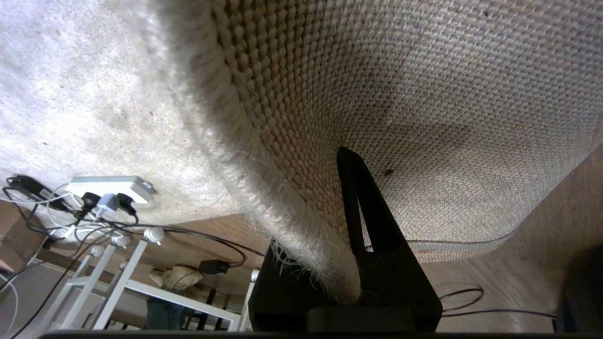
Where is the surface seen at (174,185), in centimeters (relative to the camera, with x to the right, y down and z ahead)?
(-25.0, 2.2, 59.4)

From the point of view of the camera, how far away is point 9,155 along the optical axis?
0.618 meters

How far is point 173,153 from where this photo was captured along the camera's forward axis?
0.493m

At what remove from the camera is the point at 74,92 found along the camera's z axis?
0.409 m

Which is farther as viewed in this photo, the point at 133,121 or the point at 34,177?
the point at 34,177

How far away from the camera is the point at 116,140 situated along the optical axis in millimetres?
493

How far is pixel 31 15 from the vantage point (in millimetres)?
317

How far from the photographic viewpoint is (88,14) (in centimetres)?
30.1

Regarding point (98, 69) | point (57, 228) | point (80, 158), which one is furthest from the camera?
point (57, 228)

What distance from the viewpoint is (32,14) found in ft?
1.035

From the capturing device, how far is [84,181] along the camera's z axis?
2.051 feet

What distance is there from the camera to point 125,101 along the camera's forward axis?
0.406m

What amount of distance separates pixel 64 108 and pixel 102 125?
0.175 feet

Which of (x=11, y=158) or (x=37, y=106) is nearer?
(x=37, y=106)

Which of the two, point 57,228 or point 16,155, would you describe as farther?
point 57,228

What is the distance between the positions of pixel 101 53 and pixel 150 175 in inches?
11.01

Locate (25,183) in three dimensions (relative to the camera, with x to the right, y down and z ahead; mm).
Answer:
(-646, 20, 701)

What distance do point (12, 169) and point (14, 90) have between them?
1.164ft

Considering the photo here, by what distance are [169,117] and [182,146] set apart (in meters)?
0.062

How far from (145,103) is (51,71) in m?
0.120

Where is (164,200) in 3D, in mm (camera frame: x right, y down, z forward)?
(-306, 58, 671)

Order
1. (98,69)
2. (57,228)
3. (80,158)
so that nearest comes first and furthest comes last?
1. (98,69)
2. (80,158)
3. (57,228)

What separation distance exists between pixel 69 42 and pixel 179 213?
44.9cm
